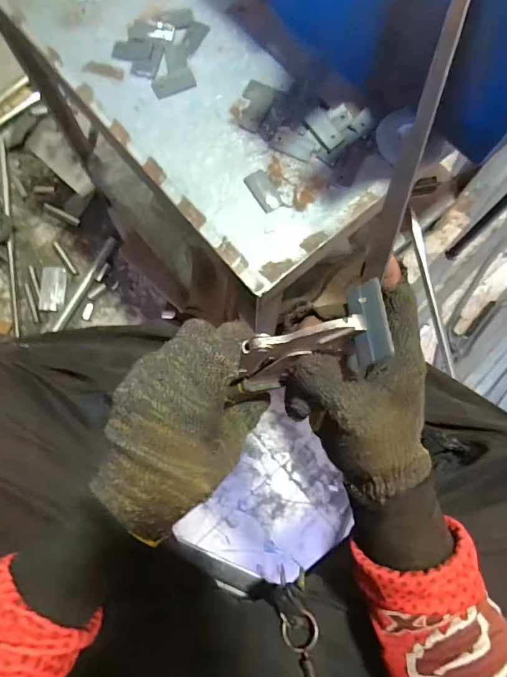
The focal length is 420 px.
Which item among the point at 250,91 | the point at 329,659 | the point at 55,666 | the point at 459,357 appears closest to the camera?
the point at 55,666

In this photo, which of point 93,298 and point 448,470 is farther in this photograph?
point 93,298

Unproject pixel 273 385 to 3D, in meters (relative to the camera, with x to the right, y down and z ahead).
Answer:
(0.014, 0.034, 0.305)

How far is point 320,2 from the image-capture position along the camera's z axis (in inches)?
19.05

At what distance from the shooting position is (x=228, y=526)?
0.856m

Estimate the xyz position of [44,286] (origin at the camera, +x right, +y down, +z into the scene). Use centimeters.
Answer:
(-48.3, -12.0, 97.2)

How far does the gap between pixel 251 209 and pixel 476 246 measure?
0.770 metres

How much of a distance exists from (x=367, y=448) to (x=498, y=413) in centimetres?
31.8

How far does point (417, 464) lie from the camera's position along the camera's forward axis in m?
0.288

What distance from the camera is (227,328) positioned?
0.268 m

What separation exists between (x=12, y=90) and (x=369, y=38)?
99.5 centimetres

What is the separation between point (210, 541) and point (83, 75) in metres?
0.804

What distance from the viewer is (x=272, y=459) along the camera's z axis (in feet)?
2.921

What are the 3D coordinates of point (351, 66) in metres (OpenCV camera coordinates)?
(0.112, -0.310, 0.479)

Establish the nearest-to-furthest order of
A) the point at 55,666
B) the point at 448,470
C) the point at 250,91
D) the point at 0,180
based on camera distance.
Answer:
the point at 55,666 → the point at 448,470 → the point at 250,91 → the point at 0,180

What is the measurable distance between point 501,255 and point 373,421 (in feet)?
3.097

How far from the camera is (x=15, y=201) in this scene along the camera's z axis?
3.319 feet

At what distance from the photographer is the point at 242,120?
0.483m

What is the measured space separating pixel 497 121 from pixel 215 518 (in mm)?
799

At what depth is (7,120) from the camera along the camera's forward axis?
1.067 metres

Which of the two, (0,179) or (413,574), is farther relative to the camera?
(0,179)

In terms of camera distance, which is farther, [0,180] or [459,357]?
[0,180]

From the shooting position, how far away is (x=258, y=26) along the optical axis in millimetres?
509
